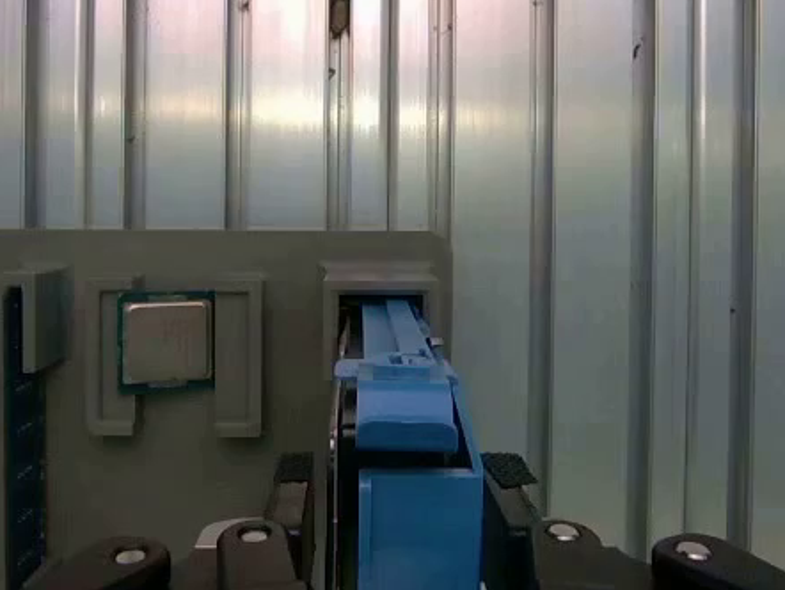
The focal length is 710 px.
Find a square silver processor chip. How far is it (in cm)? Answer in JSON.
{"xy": [167, 345], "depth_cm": 26.0}
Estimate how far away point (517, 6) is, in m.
0.277
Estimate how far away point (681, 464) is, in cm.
27.7
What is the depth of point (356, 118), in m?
0.278
